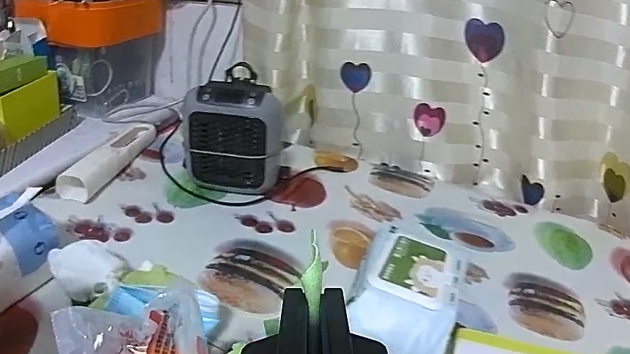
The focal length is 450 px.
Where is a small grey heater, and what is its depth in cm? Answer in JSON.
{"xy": [234, 122], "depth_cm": 49.9}
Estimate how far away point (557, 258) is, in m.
0.494
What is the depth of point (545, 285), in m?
0.448
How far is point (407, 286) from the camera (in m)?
0.330
